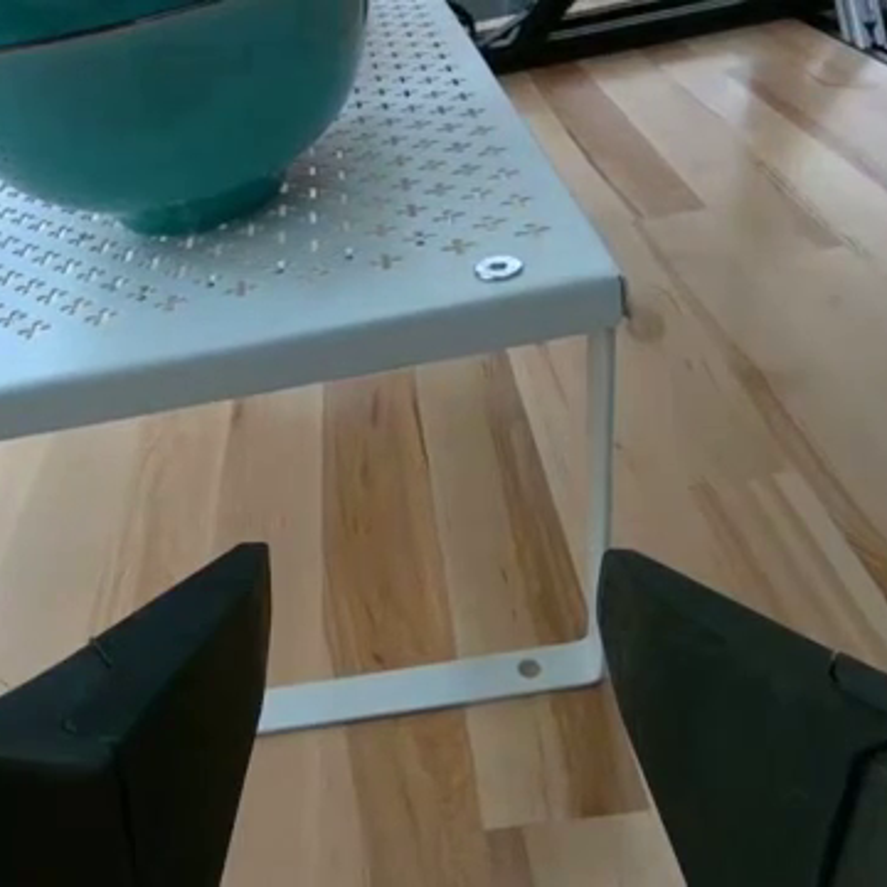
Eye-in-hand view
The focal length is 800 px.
**Question:** The stacked-looking bowl seen at [139, 107] is on the left or the right of the end effector? Format: JSON
**Answer:** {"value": "left"}

**Question:** 3.5 centimeters forward along the gripper axis — would that still leave it short of the stacked-looking bowl seen at [139, 107]? Format: JSON
**Answer:** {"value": true}

